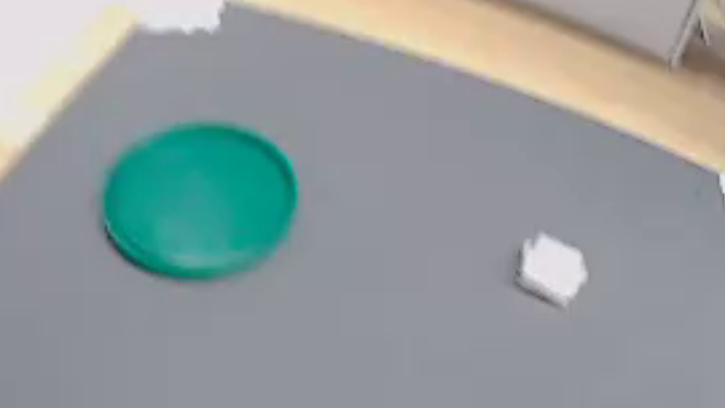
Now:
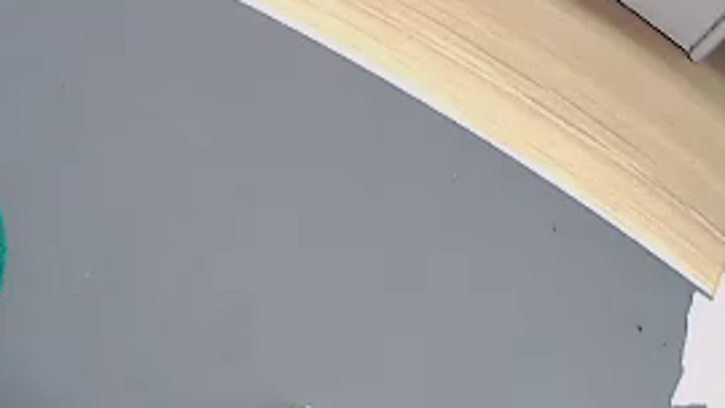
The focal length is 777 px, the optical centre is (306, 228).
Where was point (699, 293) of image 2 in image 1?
[721, 175]
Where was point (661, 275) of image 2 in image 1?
[695, 169]
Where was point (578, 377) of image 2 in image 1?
[676, 221]
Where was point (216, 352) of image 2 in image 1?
[469, 226]
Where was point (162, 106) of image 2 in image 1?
[381, 103]
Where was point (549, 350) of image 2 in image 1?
[654, 208]
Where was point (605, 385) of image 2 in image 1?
[692, 224]
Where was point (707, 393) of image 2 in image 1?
out of view
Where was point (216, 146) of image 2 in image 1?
[425, 121]
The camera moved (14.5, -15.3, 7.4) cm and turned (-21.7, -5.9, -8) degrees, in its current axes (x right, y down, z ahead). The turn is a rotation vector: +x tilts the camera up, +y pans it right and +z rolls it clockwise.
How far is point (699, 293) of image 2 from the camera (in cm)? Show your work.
Match in image 1: (721, 175)
Lens distortion: too large to triangulate
Estimated depth ≈ 24.9 cm
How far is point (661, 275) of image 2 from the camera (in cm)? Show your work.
Match in image 1: (695, 169)
Lens distortion: too large to triangulate
Estimated depth ≈ 25.1 cm
